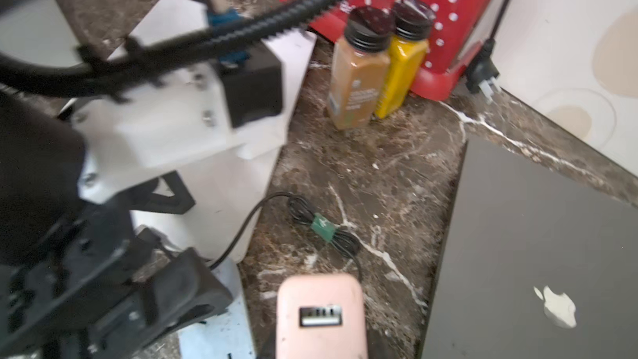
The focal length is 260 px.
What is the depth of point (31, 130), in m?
0.090
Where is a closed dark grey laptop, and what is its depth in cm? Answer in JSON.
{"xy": [539, 287], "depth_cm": 23.6}
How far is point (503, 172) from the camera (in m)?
0.292
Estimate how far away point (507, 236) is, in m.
0.256
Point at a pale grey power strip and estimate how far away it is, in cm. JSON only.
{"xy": [214, 352], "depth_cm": 17.1}
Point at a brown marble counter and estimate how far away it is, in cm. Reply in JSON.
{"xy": [377, 174], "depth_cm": 28.5}
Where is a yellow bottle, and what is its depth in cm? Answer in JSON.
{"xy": [401, 64], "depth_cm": 25.7}
